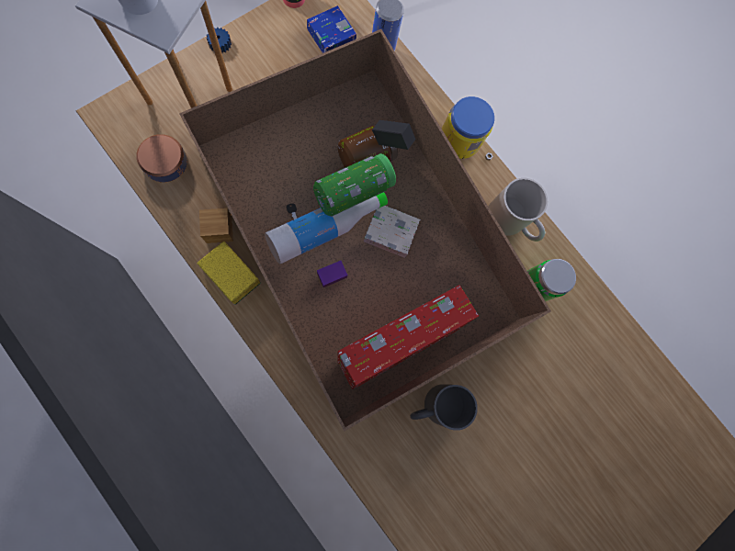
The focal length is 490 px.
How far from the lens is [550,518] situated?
880 millimetres

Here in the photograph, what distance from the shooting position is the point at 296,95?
3.160 ft

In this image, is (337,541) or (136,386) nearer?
(136,386)

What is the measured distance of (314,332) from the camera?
2.962 feet

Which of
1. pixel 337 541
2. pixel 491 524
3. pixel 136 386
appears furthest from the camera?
pixel 337 541

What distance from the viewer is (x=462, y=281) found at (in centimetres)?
95.0

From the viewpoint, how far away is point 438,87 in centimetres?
103.5

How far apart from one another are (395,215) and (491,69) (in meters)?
1.236

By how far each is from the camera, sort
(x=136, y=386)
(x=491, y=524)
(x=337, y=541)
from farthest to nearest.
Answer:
(x=337, y=541) → (x=136, y=386) → (x=491, y=524)

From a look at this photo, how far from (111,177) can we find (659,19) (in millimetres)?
2206

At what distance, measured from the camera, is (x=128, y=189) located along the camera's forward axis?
1649mm

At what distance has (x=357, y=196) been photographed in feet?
2.712

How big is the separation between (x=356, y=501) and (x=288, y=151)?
1.103 metres

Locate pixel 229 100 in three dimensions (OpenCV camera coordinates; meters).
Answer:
(-0.246, -0.311, 0.870)

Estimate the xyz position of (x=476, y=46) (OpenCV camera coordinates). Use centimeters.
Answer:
(42.1, -88.7, 189.4)

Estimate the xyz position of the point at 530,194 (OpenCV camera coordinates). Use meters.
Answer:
(0.315, -0.157, 0.944)

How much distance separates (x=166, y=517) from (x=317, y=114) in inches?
29.84

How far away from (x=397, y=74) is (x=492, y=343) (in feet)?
1.745

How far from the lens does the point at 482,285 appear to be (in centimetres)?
95.3

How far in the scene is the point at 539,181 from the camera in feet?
5.915

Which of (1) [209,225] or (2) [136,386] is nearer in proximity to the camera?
(1) [209,225]

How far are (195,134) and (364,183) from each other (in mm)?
346
